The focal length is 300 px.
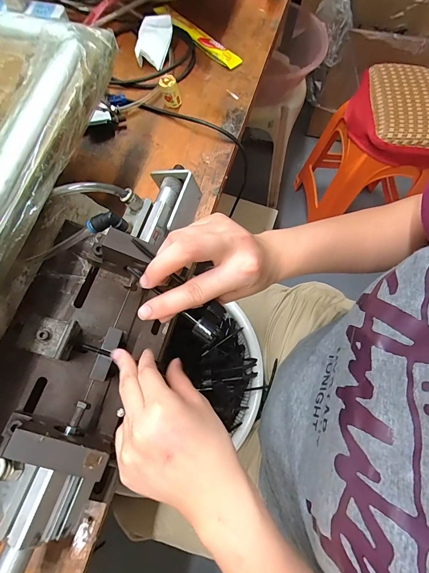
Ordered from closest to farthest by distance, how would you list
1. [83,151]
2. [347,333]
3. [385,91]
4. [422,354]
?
[422,354] → [347,333] → [83,151] → [385,91]

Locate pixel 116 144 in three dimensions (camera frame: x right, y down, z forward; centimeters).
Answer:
(-14.9, -21.5, 46.0)

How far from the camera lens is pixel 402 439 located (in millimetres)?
170

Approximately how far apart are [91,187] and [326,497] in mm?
310

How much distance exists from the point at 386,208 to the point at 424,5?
1490 mm

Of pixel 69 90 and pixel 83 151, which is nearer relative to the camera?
pixel 69 90

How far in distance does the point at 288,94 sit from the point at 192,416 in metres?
0.990

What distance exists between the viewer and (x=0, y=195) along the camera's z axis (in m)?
0.245

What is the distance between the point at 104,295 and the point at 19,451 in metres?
0.160

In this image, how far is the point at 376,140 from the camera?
80.4 centimetres

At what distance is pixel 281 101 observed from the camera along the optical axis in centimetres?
94.0

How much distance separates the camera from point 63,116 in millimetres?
285

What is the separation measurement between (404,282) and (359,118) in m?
0.895

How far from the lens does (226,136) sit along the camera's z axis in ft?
1.522

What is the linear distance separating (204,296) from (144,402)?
8.7cm

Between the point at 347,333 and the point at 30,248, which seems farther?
the point at 30,248

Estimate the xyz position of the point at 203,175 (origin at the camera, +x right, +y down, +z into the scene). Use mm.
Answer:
(-16, -162, 444)

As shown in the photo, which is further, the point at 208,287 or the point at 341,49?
the point at 341,49

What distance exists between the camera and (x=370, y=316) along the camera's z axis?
21.7 cm

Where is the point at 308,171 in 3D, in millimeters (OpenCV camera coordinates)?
(372, -456, 1206)

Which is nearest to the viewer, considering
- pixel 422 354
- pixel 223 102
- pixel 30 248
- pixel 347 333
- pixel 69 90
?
pixel 422 354

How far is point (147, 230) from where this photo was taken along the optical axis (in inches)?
11.72

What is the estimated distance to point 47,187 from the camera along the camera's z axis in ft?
0.886
